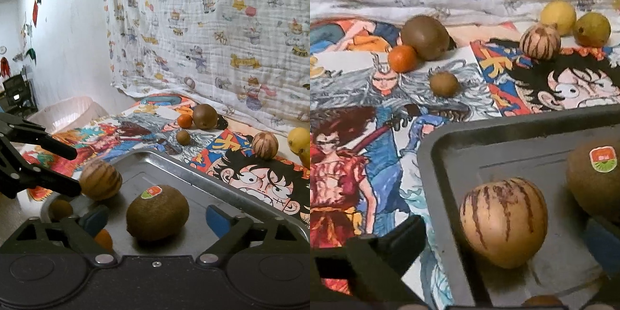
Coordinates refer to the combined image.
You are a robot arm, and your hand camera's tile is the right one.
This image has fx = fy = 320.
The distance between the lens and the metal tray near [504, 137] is 28 cm.
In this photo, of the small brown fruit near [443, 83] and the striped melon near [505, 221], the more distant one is the small brown fruit.
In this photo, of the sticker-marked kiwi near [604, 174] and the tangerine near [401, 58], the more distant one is the tangerine.
